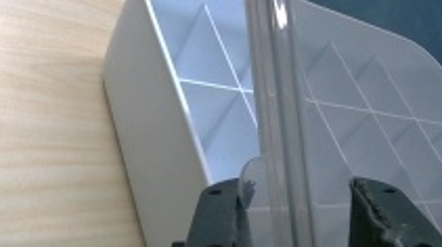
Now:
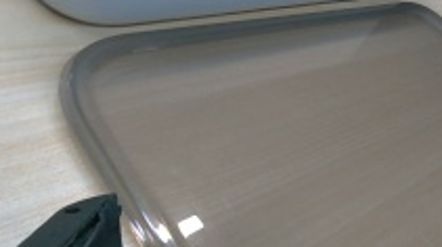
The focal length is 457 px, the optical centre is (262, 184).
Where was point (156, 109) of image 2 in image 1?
out of view
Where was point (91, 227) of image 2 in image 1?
on the gripper
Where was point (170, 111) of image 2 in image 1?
out of view
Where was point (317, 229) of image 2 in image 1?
out of view
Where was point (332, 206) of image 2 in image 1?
out of view
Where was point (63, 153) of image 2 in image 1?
out of view
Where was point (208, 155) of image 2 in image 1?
out of view
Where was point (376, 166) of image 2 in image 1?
out of view
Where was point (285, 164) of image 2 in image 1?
out of view
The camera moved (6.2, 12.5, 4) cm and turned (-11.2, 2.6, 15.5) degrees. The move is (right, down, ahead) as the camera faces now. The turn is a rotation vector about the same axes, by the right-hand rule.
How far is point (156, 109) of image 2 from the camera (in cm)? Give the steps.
Same point in image 1: out of view, so can't triangulate
Estimated depth ≈ 18.2 cm
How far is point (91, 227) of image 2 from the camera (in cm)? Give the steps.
Same point in image 1: it moves with the camera, so can't triangulate
Estimated depth ≈ 8.5 cm
